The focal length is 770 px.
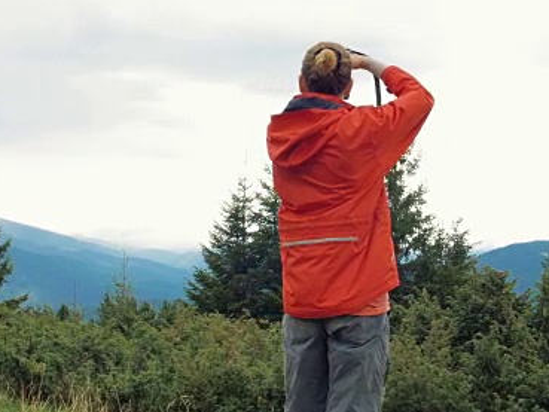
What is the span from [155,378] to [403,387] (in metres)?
2.47

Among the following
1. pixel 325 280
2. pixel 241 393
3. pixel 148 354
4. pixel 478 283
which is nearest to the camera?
pixel 325 280

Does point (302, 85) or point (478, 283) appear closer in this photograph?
point (302, 85)

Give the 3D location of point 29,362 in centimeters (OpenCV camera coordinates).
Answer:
(-260, 166, 825)

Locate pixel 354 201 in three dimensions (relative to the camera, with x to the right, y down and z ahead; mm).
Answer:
(358, -20, 3417)

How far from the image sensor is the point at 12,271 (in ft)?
116

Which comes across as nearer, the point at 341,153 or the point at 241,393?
the point at 341,153

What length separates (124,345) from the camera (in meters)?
9.33

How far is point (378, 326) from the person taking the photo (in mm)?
3419

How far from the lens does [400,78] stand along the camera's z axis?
3.60 m

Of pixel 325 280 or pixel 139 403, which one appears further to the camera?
pixel 139 403

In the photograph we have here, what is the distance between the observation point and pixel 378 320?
11.2 feet

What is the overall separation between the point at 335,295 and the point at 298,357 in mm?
417

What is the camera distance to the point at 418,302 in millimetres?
13098

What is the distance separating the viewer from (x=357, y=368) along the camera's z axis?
3.38m

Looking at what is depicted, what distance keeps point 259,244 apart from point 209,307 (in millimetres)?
3862

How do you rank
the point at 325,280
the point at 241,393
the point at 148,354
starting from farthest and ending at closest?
the point at 148,354 → the point at 241,393 → the point at 325,280

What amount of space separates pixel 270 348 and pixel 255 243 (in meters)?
28.9

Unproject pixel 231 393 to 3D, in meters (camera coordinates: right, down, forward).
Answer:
(-0.42, 1.83, 7.51)

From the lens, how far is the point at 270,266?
36815 mm

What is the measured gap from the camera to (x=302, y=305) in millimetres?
3460

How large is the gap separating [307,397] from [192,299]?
3424 cm

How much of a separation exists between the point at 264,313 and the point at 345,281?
32411mm
